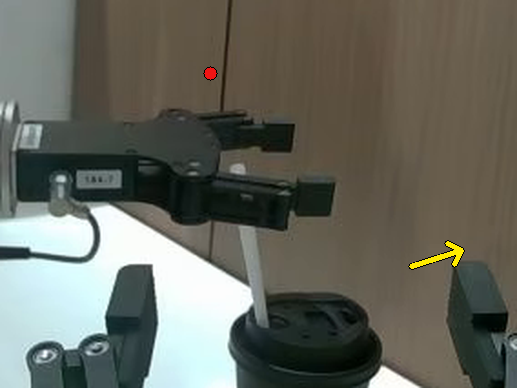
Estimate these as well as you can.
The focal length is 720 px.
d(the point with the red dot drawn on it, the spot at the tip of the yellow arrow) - 13 in
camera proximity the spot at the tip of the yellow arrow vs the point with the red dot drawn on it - The spot at the tip of the yellow arrow
